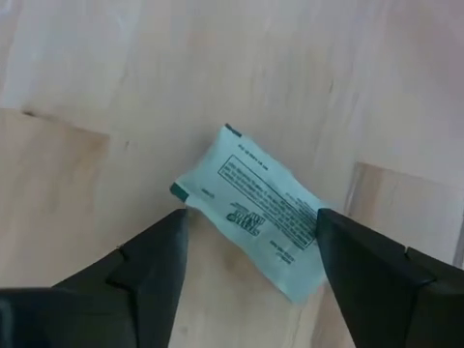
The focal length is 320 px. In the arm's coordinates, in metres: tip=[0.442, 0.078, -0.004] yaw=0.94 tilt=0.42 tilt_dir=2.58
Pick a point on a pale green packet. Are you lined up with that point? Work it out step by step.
Pale green packet: at (239, 187)
Where the gripper would land: (260, 225)
Gap right in the picture ≈ -0.007 m
Gap up in the picture ≈ 0.013 m
Picture right, in the arm's axes = (cos(yaw), sin(yaw)) = (cos(0.94), sin(0.94)) = (0.590, 0.808)
Picture up, in the arm's axes = (-sin(yaw), cos(yaw)) = (-0.808, 0.590)
Move = gap right * picture right + gap up * picture up = -0.007 * (0.590, 0.808) + 0.013 * (-0.808, 0.590) = (-0.015, 0.002) m
Target = tip + move = (0.442, 0.078) + (-0.015, 0.002) = (0.427, 0.080) m
Length of the move = sqrt((-0.015)^2 + 0.002^2) = 0.015 m
Lined up (within 0.02 m)? 0.015 < 0.02, so yes
